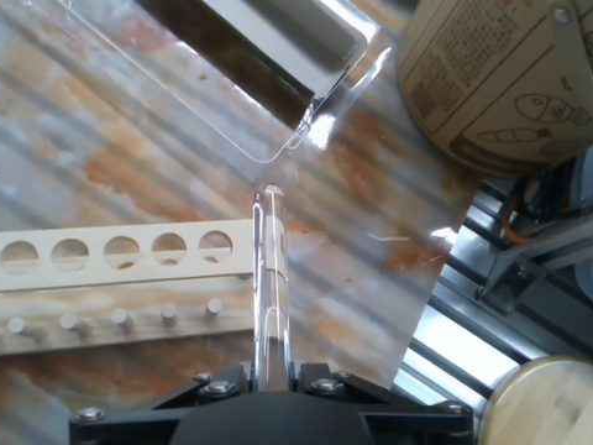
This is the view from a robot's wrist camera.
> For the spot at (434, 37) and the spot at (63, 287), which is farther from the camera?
Probably the spot at (434, 37).
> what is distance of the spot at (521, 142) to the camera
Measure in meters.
Somewhere near 0.442 metres.
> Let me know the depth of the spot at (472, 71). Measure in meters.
Close to 0.411 metres.
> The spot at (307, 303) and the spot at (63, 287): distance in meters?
That's roughly 0.186 metres.
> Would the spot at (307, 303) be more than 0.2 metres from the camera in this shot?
Yes
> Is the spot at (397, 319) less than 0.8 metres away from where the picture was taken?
Yes
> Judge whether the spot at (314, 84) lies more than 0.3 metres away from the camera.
Yes
